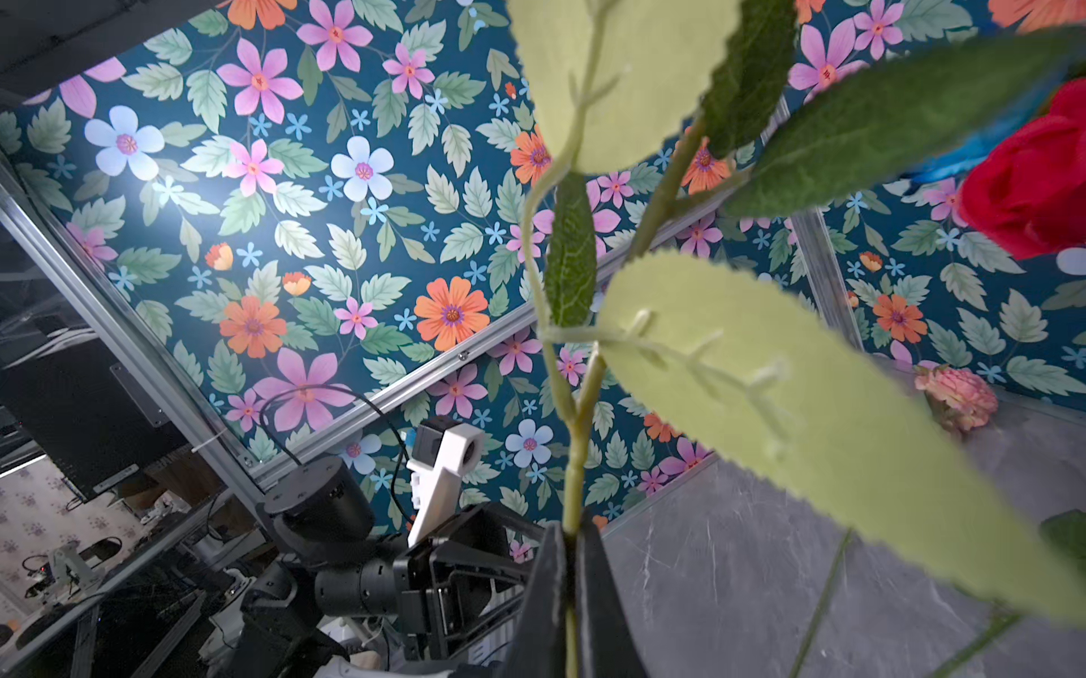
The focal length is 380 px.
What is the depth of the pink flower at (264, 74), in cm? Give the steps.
Real size ~ 10.8 cm
Opposite edges: (237, 112), (283, 49)
Size in pixels = sqrt((283 - 237)**2 + (112 - 49)**2) = 78 px
Depth = focal length * real size / size in pixels = 380 * 10.8 / 78 = 52.6 cm
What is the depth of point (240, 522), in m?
0.75
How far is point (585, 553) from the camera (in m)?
0.08
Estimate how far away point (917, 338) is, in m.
0.63
